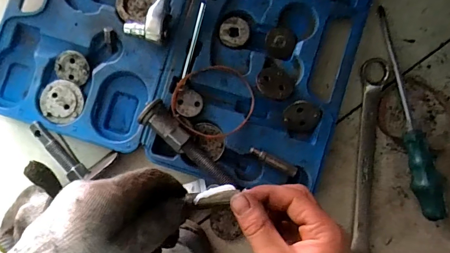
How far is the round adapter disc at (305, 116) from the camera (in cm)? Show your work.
Opposite edges: (283, 116), (322, 116)
Physical span across the line of sight ~ 4.3 cm
Apparent span = 322 - 283 = 39 px
Focal length ~ 360 px
Distance from the camera = focal length * physical span / apparent span = 360 * 4.3 / 39 = 39.7 cm
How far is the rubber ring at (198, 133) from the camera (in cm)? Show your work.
Opposite edges: (170, 102), (255, 102)
Physical span across the line of sight ~ 9.3 cm
Apparent span = 255 - 170 = 85 px
Distance from the camera = focal length * physical span / apparent span = 360 * 9.3 / 85 = 39.4 cm
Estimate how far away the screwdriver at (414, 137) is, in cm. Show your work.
Opposite edges: (382, 6), (422, 212)
Physical span across the line of sight ~ 23.6 cm
Apparent span = sqrt((422 - 382)**2 + (212 - 6)**2) = 210 px
Distance from the camera = focal length * physical span / apparent span = 360 * 23.6 / 210 = 40.5 cm
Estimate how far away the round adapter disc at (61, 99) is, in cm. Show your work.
Opposite edges: (61, 79), (61, 124)
Physical span across the line of sight ~ 5.2 cm
Apparent span = 124 - 79 = 45 px
Distance from the camera = focal length * physical span / apparent span = 360 * 5.2 / 45 = 41.6 cm
